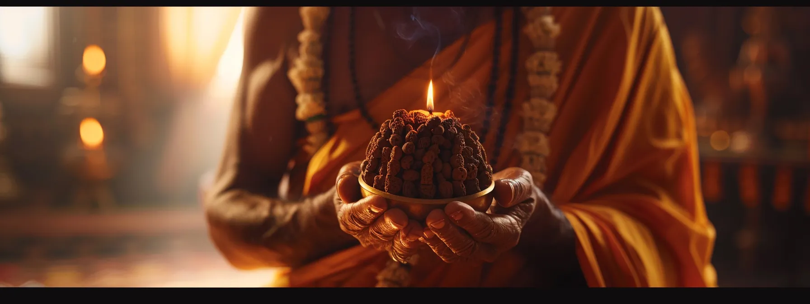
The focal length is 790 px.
the brass bowl near (429, 205) measured length - 127 millimetres
the orange robe near (586, 159) camera depth - 1019 millimetres
closer one (the person near (529, 226), the brass bowl near (429, 205)) - the brass bowl
